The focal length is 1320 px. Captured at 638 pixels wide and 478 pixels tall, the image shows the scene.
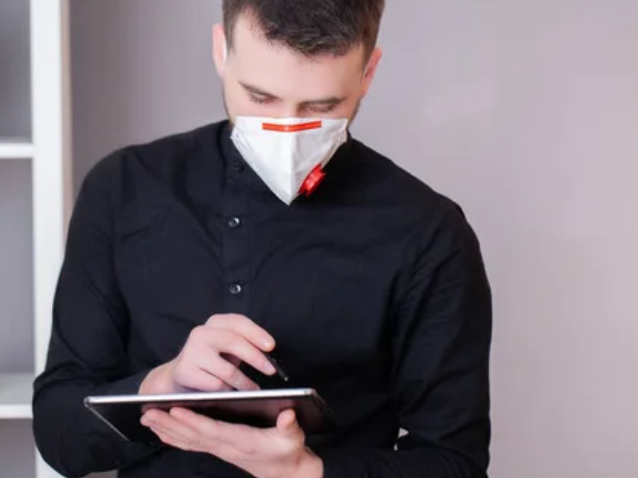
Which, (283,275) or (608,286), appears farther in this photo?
(608,286)

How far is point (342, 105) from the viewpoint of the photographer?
1733mm

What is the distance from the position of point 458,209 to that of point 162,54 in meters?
1.03

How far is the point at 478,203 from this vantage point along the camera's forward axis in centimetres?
280

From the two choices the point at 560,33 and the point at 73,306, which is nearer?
the point at 73,306

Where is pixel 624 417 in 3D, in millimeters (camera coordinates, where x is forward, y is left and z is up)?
(2862, -669, -390)

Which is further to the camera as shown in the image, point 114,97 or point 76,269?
point 114,97

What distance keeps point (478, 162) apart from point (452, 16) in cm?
31

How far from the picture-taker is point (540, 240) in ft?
9.24

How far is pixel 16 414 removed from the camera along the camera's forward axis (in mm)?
2355

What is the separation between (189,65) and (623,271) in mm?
1023

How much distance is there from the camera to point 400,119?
2.76 meters

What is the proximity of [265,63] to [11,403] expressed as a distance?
0.98 metres

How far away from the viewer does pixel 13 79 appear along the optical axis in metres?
2.68

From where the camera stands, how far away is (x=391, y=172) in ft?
6.25

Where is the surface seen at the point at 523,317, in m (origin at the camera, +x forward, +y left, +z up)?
(2.83, -0.44, -0.17)

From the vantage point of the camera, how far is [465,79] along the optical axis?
2.76 m

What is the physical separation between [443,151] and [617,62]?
0.42 metres

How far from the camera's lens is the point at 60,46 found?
7.65ft

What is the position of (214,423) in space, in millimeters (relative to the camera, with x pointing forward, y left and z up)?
(1572, 124, -219)

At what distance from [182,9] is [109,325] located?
1.07m
